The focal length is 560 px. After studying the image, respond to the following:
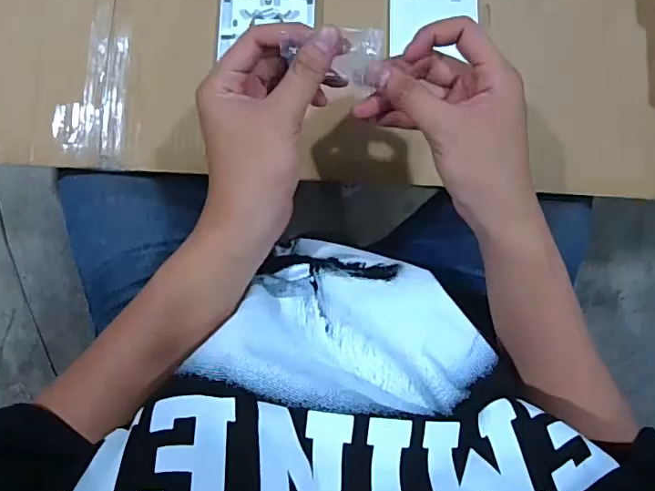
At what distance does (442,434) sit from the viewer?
1.055 ft

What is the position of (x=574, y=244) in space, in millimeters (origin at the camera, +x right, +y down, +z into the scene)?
(272, 3, 573)

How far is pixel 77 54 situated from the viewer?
0.48 meters

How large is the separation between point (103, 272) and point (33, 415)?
0.579 feet

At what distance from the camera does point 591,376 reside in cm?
36.3

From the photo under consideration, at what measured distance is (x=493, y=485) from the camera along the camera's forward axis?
0.29m

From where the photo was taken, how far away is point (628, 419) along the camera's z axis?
378 millimetres

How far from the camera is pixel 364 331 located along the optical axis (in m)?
0.36

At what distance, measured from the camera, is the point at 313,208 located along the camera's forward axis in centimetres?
121.4

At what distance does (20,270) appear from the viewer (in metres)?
1.19

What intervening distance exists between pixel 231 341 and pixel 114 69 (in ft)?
1.00

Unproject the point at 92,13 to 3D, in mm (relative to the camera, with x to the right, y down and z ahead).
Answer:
(-227, -222, 473)

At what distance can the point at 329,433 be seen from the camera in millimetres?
304

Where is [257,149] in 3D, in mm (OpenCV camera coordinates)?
(-41, -56, 325)
